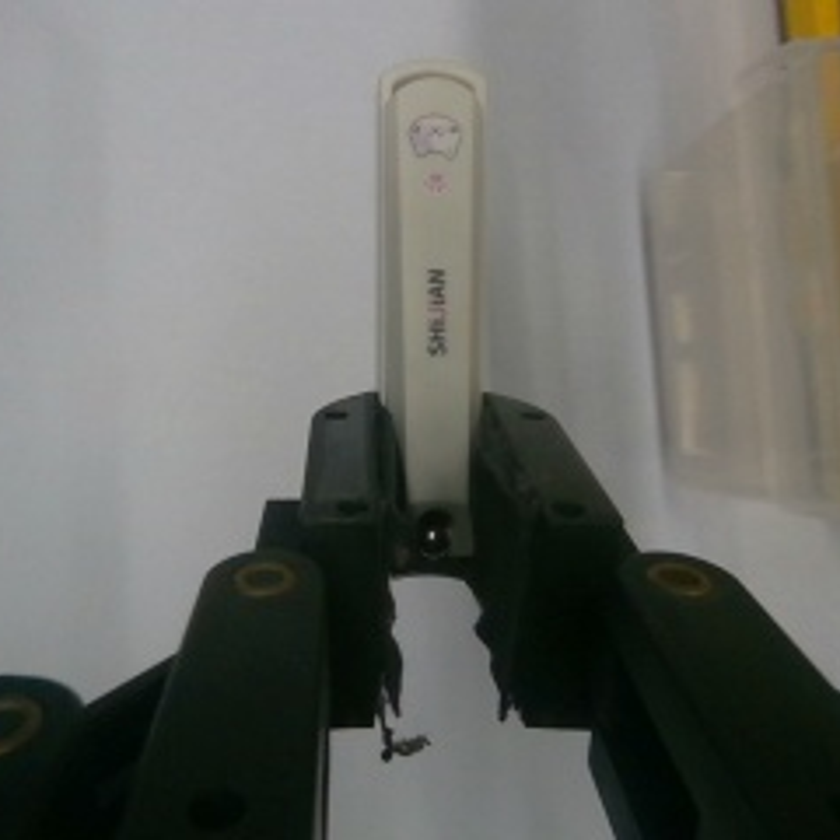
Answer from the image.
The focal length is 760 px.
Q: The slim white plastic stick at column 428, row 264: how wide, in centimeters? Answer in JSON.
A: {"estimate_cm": 1.1}
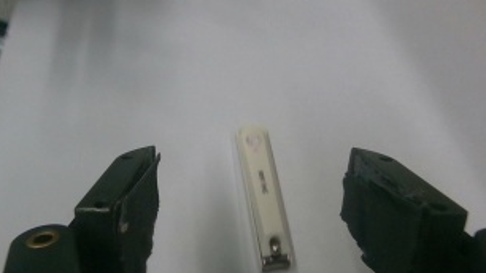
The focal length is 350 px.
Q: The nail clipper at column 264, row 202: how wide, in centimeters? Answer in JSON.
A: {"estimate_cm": 1.5}
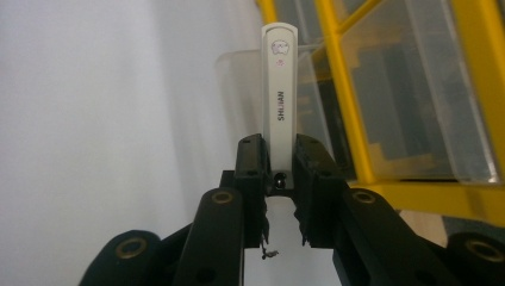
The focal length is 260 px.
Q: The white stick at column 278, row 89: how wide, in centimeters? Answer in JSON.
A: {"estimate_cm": 1.1}
